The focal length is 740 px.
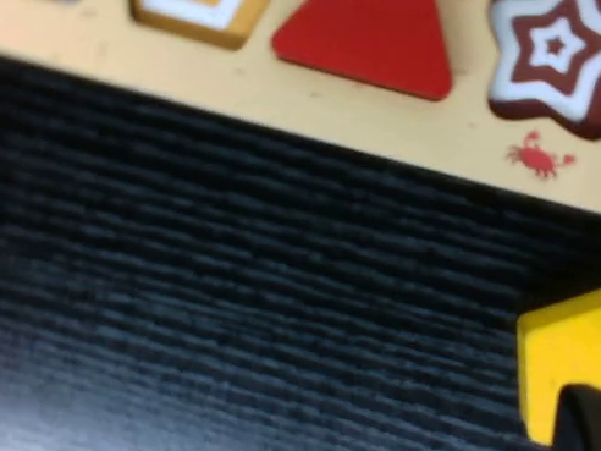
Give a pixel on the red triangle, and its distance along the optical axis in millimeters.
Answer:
(378, 15), 138 millimeters

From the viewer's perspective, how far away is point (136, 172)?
0.159 meters

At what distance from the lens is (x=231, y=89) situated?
5.92 inches

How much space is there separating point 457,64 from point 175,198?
6.4cm

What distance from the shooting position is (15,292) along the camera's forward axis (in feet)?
0.548

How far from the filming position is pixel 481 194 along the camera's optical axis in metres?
0.149

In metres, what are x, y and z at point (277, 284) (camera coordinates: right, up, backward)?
(-0.005, -0.013, -0.158)

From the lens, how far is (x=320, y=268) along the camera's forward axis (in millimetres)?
157

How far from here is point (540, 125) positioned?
142 millimetres

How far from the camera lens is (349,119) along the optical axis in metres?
0.147

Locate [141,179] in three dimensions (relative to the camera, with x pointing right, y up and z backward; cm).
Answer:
(-3.4, 1.0, -15.9)

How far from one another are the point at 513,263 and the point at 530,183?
1.7 cm

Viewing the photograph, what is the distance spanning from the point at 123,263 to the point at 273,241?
0.110 feet

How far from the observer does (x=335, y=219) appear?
0.507 feet

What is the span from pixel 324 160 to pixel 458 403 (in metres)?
0.060
